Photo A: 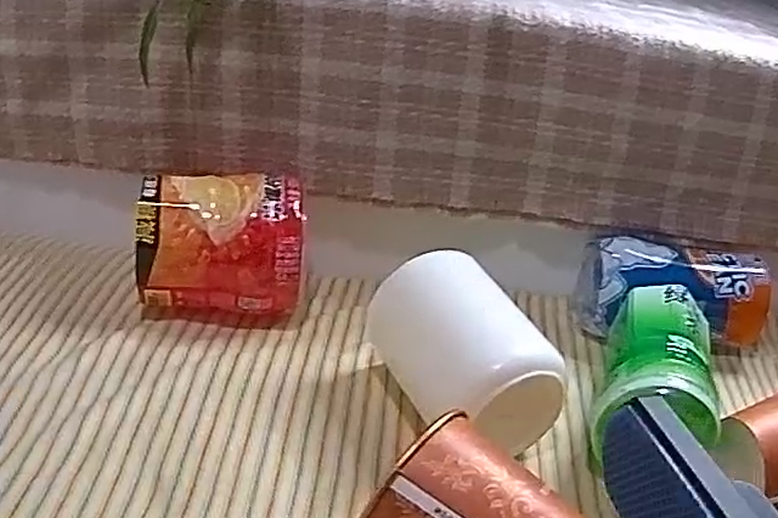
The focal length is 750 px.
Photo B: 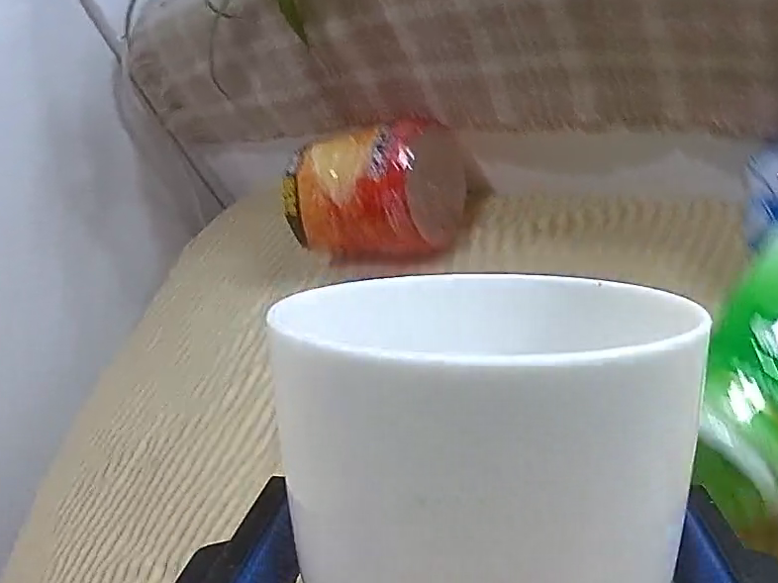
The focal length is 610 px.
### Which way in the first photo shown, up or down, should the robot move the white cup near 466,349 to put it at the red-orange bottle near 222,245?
up

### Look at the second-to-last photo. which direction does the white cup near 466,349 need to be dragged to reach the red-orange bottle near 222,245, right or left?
left

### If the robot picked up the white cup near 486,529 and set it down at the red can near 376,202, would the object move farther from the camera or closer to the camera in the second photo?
farther

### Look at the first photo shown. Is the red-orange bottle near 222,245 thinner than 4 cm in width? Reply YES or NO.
NO

